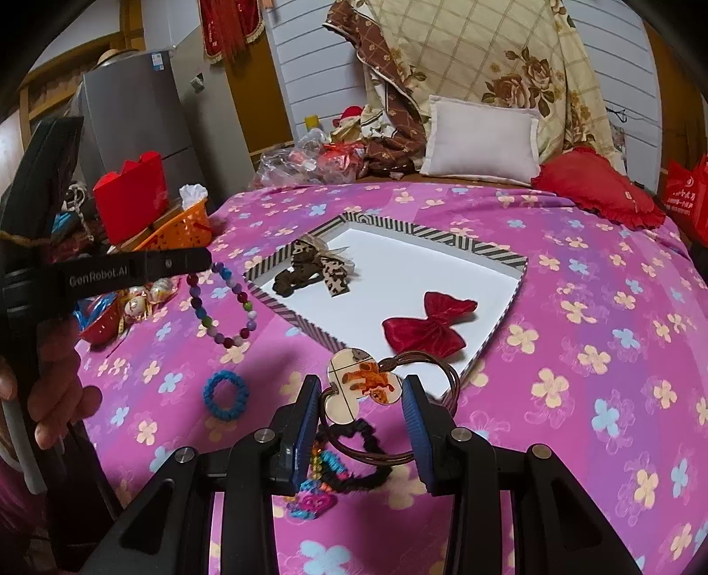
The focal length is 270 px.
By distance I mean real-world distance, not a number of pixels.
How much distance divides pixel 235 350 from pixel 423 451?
29.6cm

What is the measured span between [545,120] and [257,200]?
1074mm

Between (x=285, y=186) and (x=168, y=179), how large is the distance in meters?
0.778

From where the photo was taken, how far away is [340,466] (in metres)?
0.187

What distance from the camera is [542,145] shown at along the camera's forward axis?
65.8 centimetres

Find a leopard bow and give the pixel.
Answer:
(319, 266)

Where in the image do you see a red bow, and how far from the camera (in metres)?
[425, 327], 0.258 metres

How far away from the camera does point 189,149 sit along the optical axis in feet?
3.534

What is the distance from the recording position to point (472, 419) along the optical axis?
20.1cm

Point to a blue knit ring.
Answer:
(226, 394)

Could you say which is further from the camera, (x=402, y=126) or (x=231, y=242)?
(x=402, y=126)

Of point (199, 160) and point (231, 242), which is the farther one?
point (199, 160)

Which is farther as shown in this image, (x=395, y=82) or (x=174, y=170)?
(x=174, y=170)

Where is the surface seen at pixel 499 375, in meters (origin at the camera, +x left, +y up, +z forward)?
(-0.134, -0.057, 0.225)

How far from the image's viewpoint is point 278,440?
76 mm

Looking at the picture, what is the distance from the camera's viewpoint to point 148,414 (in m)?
0.258

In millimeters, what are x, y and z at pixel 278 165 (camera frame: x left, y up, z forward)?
(286, 548, 870)

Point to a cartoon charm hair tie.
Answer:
(354, 376)

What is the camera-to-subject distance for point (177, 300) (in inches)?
17.62

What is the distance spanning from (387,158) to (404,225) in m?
0.558

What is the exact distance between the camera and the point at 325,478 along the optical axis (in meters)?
0.179

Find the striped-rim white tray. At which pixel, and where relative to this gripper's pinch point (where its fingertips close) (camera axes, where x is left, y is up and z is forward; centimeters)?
[469,246], offset (-15.2, 12.9, 21.0)

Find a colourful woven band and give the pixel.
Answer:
(317,482)
